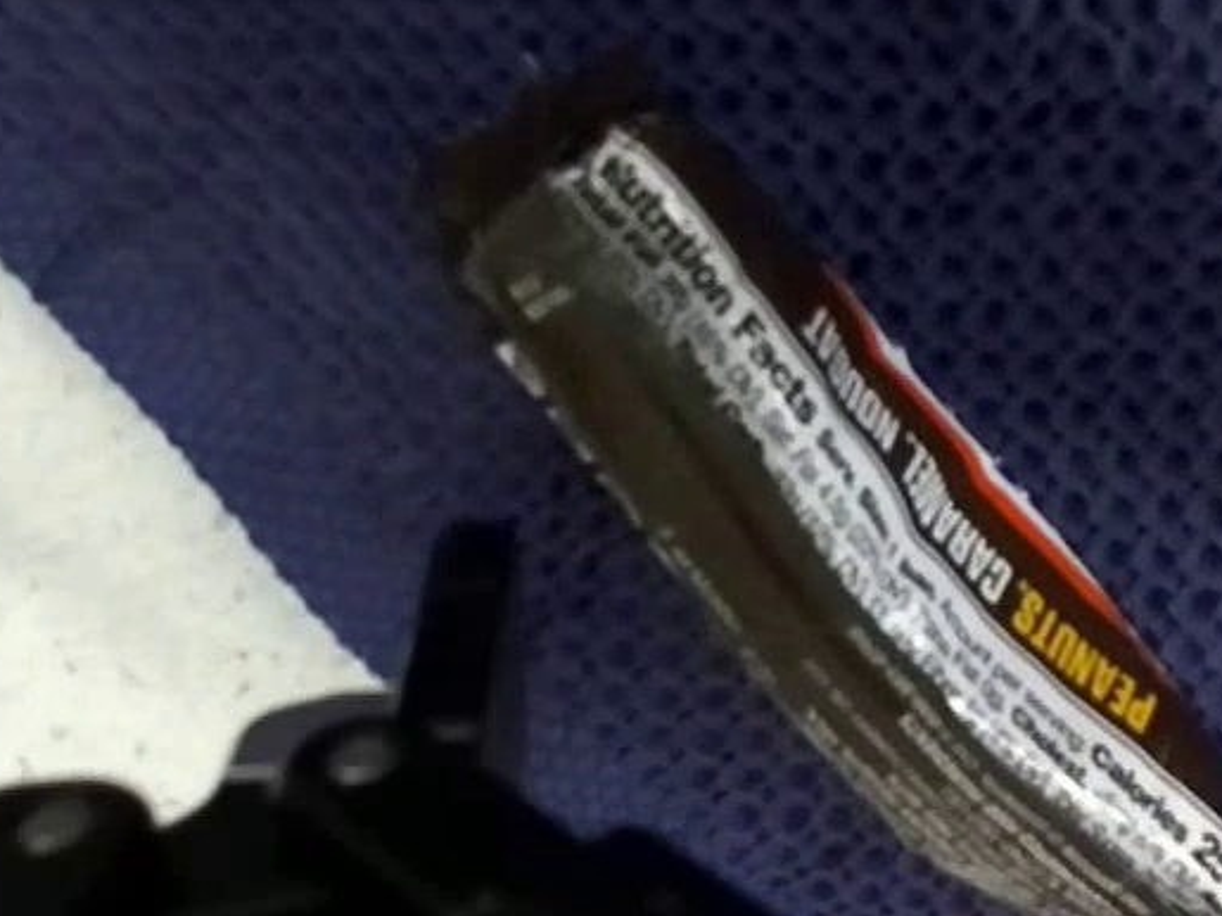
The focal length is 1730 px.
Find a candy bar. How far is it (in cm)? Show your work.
Location: (874, 570)
Opposite edges: (736, 651), (979, 446)
Apparent size = sqrt((979 - 736)^2 + (651 - 446)^2) = 318 px
Actual size: about 3.4 cm
Depth = focal length * actual size / apparent size = 1730 * 3.4 / 318 = 18.5 cm
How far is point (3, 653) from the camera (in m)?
0.239
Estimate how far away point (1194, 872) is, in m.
0.184
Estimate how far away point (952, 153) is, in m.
0.179
